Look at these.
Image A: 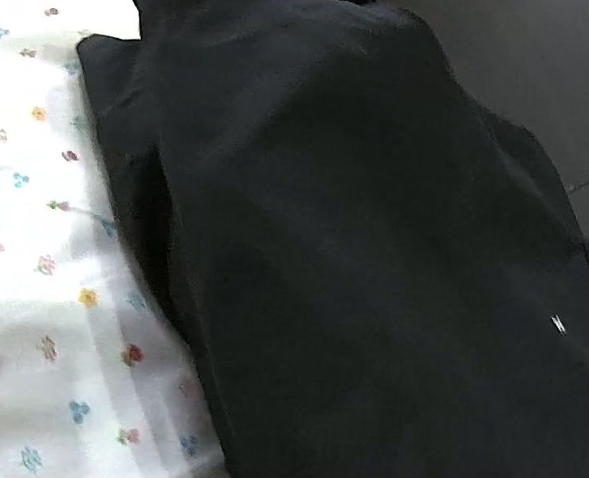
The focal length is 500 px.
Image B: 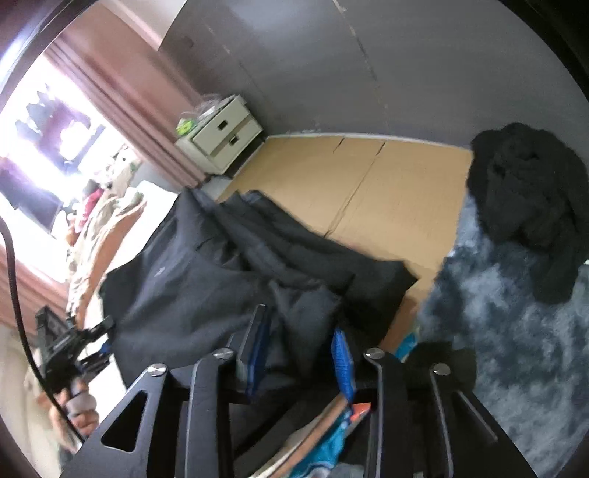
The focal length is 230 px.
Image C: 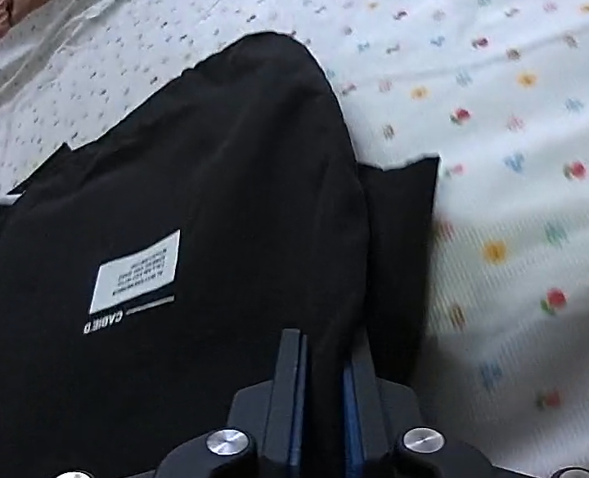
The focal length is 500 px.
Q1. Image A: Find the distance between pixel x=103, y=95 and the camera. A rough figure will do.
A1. about 19 centimeters

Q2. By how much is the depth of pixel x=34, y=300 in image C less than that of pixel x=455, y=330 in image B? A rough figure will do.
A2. 22 centimeters

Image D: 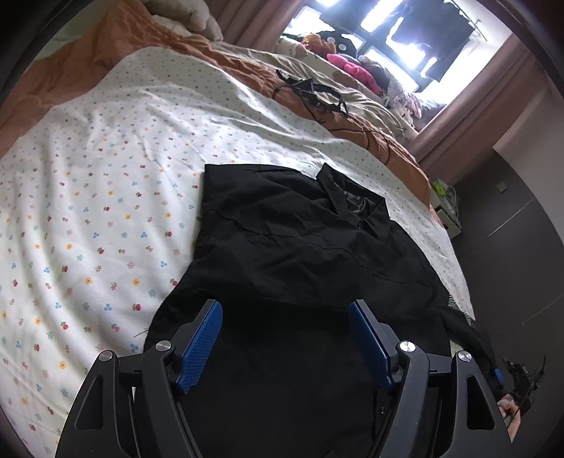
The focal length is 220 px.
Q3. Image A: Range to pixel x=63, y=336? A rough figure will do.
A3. about 15 centimeters

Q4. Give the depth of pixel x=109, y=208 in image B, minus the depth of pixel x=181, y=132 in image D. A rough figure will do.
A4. 59 centimeters

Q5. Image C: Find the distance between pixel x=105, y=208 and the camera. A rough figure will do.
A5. about 20 centimeters

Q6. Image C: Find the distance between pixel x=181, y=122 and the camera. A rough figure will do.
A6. about 21 centimeters

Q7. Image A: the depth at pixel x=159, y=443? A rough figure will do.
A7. about 15 centimeters

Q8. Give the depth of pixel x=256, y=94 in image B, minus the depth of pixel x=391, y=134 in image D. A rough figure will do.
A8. 28 centimeters

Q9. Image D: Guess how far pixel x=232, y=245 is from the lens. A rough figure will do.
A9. about 20 centimeters

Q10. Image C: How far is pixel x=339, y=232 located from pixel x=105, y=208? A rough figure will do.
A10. about 11 centimeters

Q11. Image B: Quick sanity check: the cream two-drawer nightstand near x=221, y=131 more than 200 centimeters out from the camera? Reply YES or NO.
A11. NO

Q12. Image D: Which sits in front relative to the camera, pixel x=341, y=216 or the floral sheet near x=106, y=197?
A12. the floral sheet near x=106, y=197

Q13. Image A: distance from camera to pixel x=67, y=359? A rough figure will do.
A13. about 15 centimeters

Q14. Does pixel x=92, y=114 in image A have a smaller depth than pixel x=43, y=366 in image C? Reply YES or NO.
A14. NO

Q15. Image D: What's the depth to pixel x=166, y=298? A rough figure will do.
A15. about 15 centimeters

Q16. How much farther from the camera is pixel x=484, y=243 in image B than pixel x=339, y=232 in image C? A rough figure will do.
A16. 32 centimeters

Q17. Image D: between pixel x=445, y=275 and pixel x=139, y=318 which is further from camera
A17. pixel x=445, y=275

